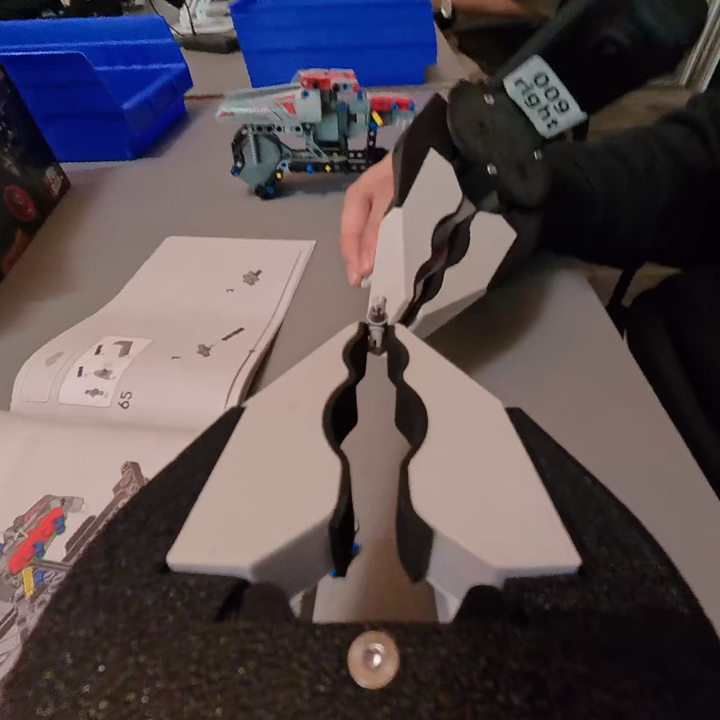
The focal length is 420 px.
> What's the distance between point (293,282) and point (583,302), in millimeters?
around 203 millimeters
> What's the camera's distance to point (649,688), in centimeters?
around 4.8 centimeters
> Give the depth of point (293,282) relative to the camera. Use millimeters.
around 308 millimeters
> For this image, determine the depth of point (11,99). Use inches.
around 14.9 inches
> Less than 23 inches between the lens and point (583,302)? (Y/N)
Y
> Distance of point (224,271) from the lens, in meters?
around 0.324 meters
